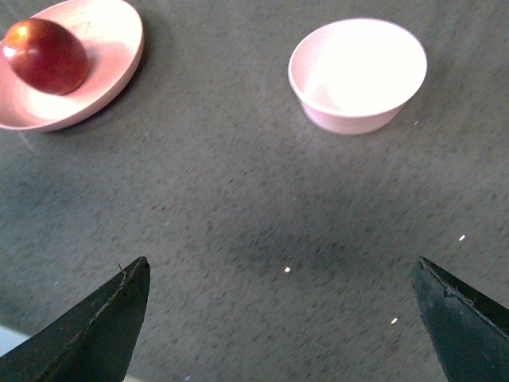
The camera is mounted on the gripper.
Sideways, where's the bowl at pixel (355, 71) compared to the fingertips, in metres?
Right: 0.099 metres
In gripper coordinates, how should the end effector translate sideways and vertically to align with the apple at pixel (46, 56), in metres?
Left: 0.236 metres, up: 0.030 metres
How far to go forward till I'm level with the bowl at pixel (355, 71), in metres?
0.282 metres
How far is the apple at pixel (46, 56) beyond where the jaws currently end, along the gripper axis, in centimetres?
29.5 centimetres
